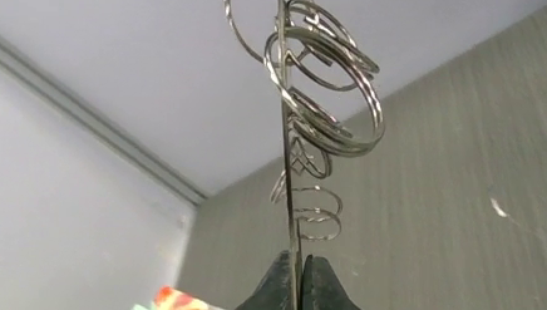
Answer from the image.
### how far away is the surface at 146,122 from the camera in this shot
I need it in mm.
About 943 millimeters.

### I want the one farther from the camera, the surface at 430,113 or the surface at 45,48.
The surface at 45,48.

### depth from camera for the surface at 463,241
I need it in mm.
About 532 millimeters.

